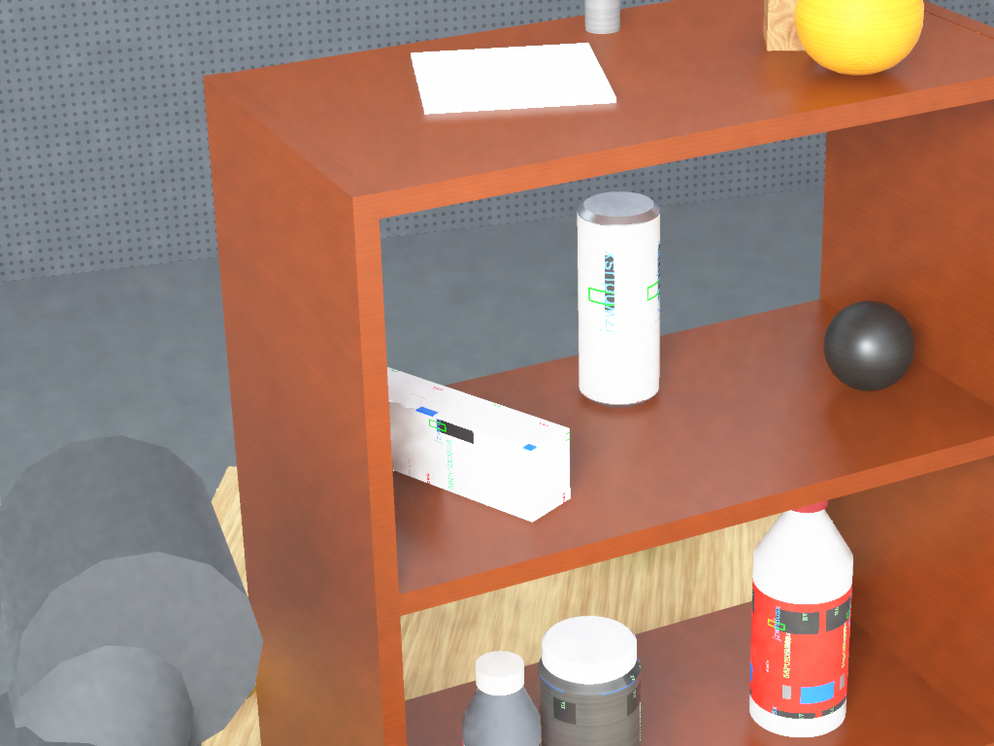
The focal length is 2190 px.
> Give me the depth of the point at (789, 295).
Around 4.11 m
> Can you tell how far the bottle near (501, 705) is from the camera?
Around 1.35 m
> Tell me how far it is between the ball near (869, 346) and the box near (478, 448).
Around 0.28 m
